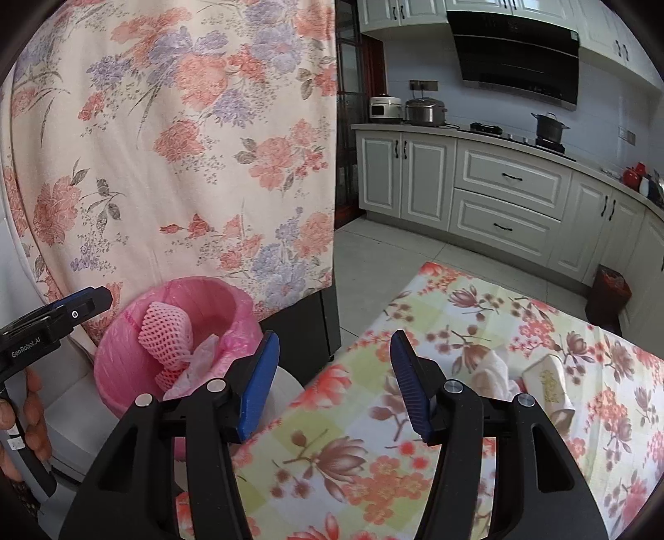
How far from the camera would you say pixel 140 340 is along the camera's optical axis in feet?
0.986

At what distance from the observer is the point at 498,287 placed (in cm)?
38.0

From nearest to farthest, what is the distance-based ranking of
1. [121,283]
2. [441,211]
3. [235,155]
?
[121,283] → [235,155] → [441,211]

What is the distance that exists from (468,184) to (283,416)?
5.193 ft

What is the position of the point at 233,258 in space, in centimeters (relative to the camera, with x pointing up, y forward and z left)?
(3.0, 47.0, 19.4)

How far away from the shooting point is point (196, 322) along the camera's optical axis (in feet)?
1.277

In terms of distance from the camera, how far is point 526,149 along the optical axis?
0.980m

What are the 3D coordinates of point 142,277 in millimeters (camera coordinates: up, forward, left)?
(-5, 353, 331)

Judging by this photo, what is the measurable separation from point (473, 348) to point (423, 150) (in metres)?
1.504

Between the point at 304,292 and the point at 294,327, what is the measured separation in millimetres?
133

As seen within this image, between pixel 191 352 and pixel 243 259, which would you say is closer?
pixel 191 352

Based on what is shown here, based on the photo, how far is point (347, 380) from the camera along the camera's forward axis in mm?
283

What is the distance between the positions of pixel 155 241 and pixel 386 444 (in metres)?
0.445

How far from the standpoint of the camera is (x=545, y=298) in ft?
3.738

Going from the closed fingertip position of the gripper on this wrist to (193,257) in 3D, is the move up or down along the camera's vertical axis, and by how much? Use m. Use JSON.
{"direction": "up", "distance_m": 0.068}

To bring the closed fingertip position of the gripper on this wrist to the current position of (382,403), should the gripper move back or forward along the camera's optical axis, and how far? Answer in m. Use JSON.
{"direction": "forward", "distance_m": 0.124}

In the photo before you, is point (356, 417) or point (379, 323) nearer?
point (356, 417)

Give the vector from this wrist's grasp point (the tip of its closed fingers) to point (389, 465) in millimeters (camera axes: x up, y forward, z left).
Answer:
(-149, 65, -53)

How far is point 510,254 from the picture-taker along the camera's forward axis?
137.7 cm

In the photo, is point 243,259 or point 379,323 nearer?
point 379,323

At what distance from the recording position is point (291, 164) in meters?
0.508

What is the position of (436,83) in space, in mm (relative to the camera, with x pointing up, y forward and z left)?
(1535, 1507, -828)

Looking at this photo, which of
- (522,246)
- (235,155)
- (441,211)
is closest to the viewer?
(235,155)

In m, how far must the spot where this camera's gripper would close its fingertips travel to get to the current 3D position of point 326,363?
0.910

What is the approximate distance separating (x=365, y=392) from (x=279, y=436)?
10.8 centimetres

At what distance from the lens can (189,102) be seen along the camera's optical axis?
28.8cm

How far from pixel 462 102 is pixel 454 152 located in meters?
0.658
